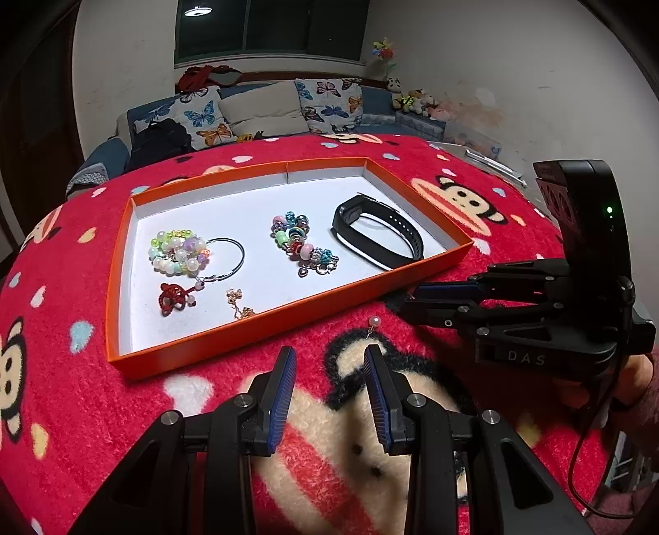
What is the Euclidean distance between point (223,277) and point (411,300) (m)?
0.137 m
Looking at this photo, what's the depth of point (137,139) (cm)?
94.4 cm
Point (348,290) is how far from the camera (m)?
0.154 m
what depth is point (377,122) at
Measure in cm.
190.7 cm
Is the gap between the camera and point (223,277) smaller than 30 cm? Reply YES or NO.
YES
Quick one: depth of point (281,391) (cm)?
9.0 cm
